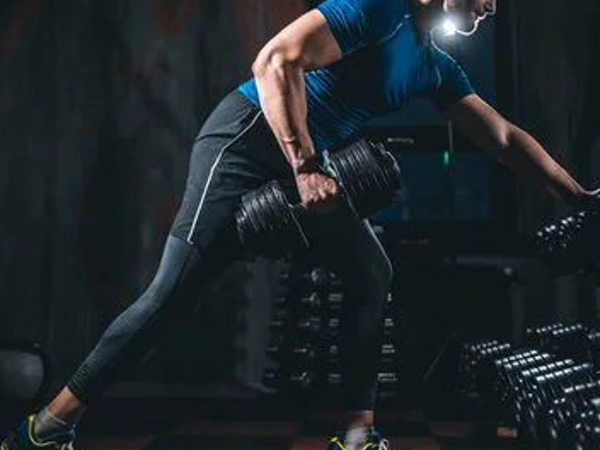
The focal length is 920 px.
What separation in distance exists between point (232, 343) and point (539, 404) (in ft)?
9.85

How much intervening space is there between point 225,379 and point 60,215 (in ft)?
3.82

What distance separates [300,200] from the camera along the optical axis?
1991mm

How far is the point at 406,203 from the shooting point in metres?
4.48

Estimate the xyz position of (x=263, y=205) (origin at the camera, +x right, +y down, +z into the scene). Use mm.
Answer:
(-75, -40, 1890)

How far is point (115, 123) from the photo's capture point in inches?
182

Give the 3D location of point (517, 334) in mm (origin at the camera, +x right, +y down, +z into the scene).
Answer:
(1031, 521, 4421)

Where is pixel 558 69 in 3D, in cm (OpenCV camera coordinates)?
(126, -76, 451)

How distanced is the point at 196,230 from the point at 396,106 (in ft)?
1.83

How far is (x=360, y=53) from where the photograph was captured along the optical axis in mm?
2059

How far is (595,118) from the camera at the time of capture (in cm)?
446

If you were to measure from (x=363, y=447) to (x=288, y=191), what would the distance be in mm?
651

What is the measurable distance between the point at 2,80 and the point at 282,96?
3165 millimetres

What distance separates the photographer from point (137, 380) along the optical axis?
178 inches

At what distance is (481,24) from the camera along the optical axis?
4670 mm

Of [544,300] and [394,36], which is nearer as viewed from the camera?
[394,36]

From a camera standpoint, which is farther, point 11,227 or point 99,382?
point 11,227

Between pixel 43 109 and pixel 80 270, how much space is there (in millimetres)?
836

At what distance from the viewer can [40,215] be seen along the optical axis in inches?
181

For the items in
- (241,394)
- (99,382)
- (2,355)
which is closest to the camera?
(99,382)

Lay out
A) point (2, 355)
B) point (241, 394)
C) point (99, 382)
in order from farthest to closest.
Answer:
1. point (241, 394)
2. point (2, 355)
3. point (99, 382)

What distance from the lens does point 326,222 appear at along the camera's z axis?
202 cm

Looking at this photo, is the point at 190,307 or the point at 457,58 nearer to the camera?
the point at 190,307
